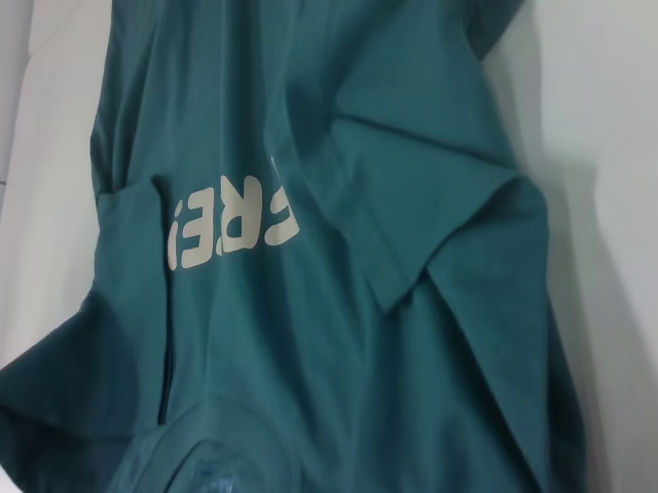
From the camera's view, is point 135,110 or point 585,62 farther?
point 135,110

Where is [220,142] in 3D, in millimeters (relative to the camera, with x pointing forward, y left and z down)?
(390, 71, -67)

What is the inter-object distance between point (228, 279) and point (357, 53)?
0.143 meters

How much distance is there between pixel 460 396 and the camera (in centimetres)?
23.4

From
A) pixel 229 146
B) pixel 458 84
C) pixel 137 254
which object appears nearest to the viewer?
pixel 458 84

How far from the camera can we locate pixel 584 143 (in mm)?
227

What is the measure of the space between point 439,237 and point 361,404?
0.080m

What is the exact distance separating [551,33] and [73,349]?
17.13 inches

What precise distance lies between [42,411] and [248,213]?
0.279 metres

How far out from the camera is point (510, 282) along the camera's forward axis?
0.225 meters

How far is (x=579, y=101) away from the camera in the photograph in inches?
9.11

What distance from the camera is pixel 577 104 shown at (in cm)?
23.2

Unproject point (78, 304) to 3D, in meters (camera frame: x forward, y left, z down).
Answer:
(0.589, 0.240, 0.052)

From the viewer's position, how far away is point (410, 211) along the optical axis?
254mm

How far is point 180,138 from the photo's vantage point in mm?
470

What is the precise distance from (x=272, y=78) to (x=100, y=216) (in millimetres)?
224

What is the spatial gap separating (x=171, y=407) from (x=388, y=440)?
20.4 cm

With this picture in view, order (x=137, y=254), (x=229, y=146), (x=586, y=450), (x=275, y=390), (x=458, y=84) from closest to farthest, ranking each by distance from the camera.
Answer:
(x=586, y=450)
(x=458, y=84)
(x=275, y=390)
(x=229, y=146)
(x=137, y=254)

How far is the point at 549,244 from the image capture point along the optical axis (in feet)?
0.761

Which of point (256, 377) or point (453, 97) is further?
point (256, 377)

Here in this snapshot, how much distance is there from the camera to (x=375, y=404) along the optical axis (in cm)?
26.2

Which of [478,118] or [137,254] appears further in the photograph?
[137,254]

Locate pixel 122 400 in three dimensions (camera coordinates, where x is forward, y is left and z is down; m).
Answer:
(0.463, 0.156, 0.111)
